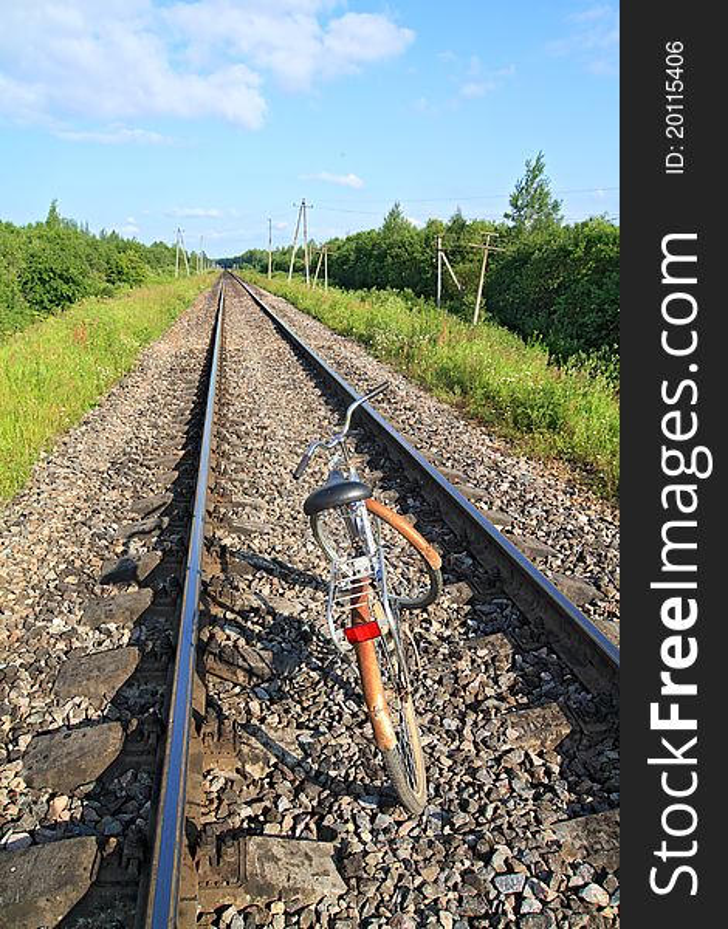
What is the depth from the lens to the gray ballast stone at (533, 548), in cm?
508.6
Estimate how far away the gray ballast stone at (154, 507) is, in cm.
600.6
